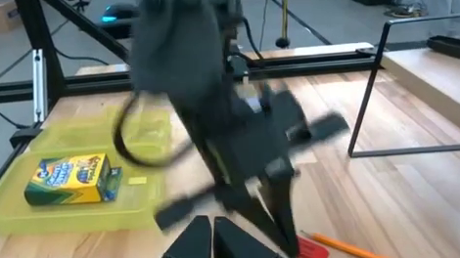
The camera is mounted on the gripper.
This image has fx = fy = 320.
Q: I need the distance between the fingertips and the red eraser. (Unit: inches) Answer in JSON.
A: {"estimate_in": 10.2}
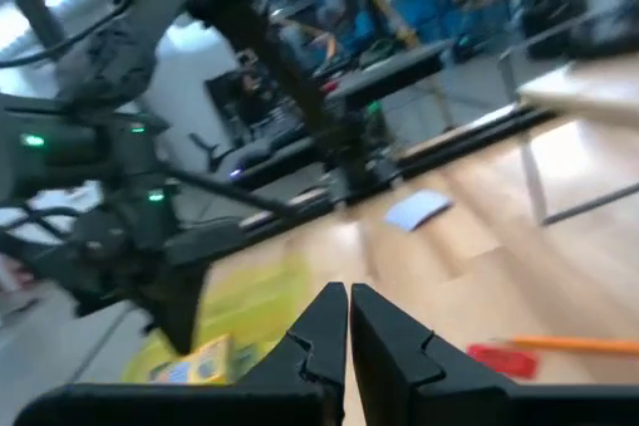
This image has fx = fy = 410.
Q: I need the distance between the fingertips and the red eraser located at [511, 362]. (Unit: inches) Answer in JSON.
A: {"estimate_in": 9.3}
